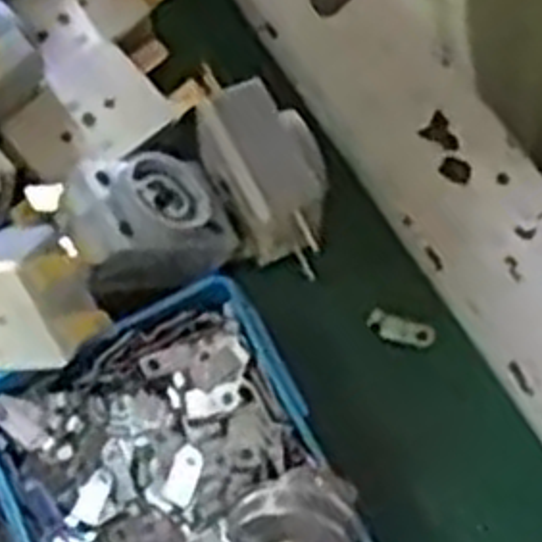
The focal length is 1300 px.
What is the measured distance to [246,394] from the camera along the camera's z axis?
30.0 cm

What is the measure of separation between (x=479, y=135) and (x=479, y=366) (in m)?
0.06

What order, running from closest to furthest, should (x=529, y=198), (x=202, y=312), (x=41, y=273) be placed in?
1. (x=41, y=273)
2. (x=202, y=312)
3. (x=529, y=198)

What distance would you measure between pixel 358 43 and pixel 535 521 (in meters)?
0.14

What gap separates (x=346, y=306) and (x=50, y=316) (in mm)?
82

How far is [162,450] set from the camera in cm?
29.8

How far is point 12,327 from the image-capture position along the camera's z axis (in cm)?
28.2

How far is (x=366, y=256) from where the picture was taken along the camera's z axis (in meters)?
0.33

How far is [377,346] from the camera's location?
1.071 ft

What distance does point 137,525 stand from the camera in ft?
0.96

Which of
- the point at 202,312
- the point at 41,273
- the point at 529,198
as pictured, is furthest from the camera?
the point at 529,198

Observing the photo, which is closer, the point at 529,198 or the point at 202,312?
the point at 202,312

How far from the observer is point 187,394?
0.30m

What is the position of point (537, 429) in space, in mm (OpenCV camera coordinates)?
(63, 38, 316)

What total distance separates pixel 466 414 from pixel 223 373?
63 mm

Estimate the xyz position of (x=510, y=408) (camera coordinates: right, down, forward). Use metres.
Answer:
(0.057, 0.033, 0.322)

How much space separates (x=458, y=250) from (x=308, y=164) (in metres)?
0.04

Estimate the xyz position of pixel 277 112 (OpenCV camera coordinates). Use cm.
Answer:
(0.1, -3.9, 32.9)

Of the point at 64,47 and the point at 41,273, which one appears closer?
the point at 41,273

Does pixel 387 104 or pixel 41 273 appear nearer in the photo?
pixel 41 273

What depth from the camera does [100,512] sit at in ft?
0.96

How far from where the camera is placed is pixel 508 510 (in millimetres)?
315

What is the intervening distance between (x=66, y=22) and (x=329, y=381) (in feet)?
0.38
